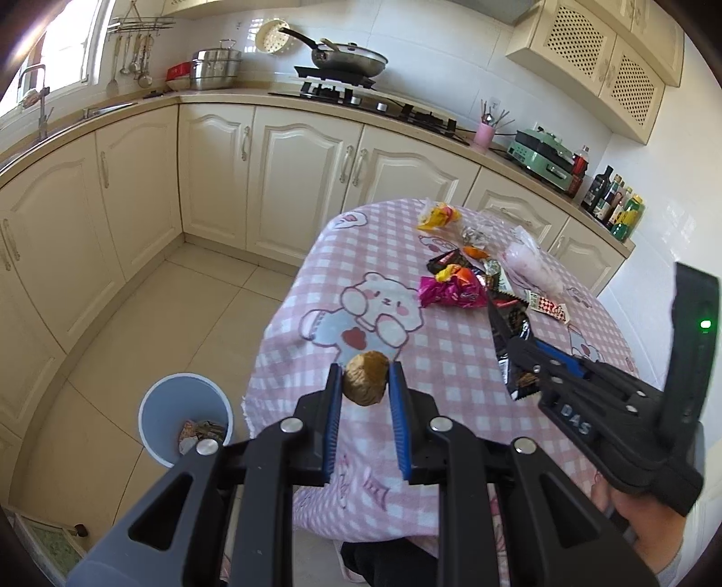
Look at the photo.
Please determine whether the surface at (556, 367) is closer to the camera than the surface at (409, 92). Yes.
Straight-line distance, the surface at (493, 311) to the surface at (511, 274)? Around 0.198 m.
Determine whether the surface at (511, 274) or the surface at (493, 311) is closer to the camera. The surface at (493, 311).
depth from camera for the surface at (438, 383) Around 0.201 m.
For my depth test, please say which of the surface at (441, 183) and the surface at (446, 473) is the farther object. The surface at (441, 183).
